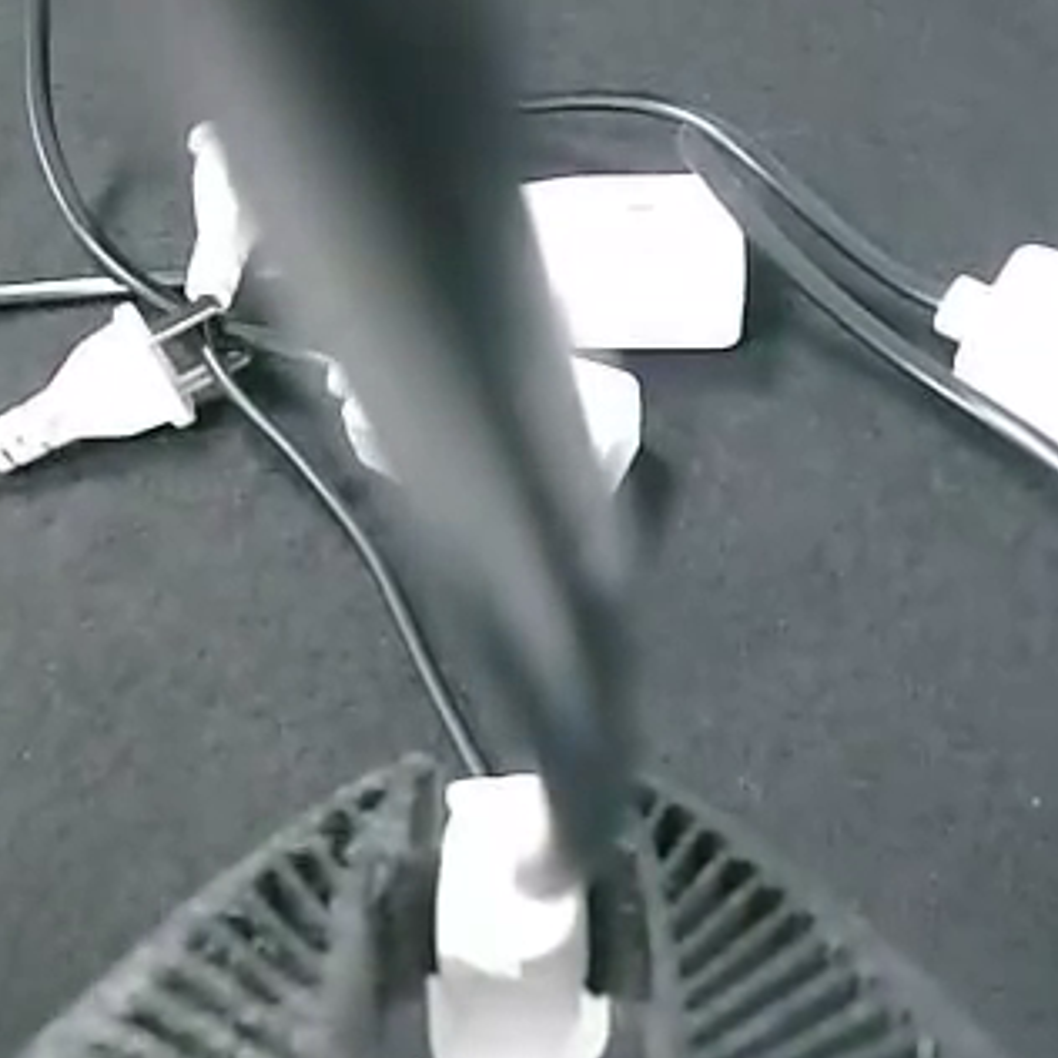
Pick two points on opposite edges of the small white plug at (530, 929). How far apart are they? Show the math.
Real span ~ 1.2 cm
Edges: (436, 929), (587, 929)
Span in pixels = 587 - 436 = 151 px
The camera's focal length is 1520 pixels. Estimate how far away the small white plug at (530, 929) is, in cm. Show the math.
Depth = focal length * real span / span in pixels = 1520 * 1.2 / 151 = 12.1 cm
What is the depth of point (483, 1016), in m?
0.12
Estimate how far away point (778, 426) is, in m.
0.28
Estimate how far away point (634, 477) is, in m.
0.28
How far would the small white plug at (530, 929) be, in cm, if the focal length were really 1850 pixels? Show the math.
Depth = focal length * real span / span in pixels = 1850 * 1.2 / 151 = 14.7 cm
